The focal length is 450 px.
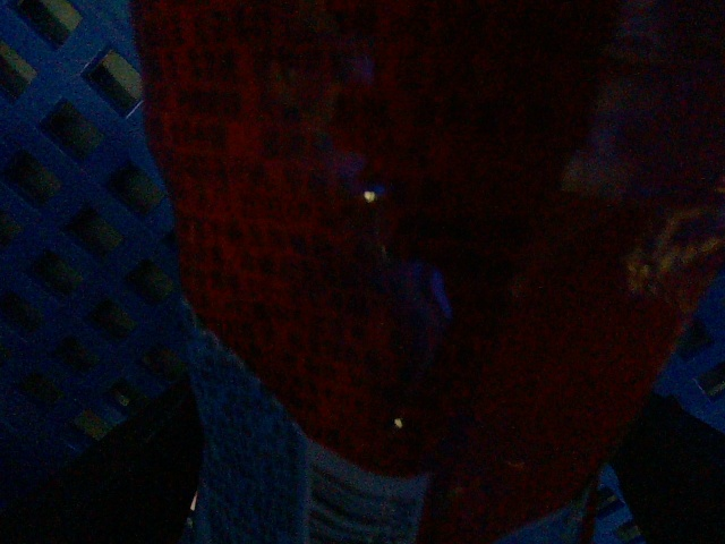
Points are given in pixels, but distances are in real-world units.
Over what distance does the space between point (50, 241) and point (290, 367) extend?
0.234 ft

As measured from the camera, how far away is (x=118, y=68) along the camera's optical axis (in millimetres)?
86

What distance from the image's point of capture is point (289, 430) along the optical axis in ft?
0.217

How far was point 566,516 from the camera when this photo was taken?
0.254 feet

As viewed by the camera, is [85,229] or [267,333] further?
[85,229]

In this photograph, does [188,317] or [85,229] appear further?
[85,229]

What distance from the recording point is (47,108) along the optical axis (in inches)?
3.48

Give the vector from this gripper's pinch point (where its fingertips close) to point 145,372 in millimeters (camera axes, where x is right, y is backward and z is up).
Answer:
(-61, -8, -1)

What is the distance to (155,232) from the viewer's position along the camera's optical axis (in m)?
0.098

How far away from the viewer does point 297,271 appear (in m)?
0.061

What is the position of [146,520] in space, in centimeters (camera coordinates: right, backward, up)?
(-3.5, -7.2, -3.9)

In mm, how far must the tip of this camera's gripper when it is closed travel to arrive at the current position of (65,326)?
79

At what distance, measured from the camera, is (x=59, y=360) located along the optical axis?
0.108 meters

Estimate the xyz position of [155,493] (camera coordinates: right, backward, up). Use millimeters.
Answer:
(-34, -74, -36)

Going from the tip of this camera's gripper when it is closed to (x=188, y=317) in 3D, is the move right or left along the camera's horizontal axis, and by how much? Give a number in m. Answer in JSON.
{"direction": "left", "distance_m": 0.036}

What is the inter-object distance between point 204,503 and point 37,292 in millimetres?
63

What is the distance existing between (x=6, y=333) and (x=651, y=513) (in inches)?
5.57

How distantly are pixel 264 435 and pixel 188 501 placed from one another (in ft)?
0.096

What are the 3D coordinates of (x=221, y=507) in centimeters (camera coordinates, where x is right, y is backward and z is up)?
(-2.5, -7.9, -4.0)

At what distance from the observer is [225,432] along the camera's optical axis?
0.242 ft

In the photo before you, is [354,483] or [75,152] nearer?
[354,483]

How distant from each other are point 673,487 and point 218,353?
0.258ft

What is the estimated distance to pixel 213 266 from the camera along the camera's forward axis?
0.066 meters
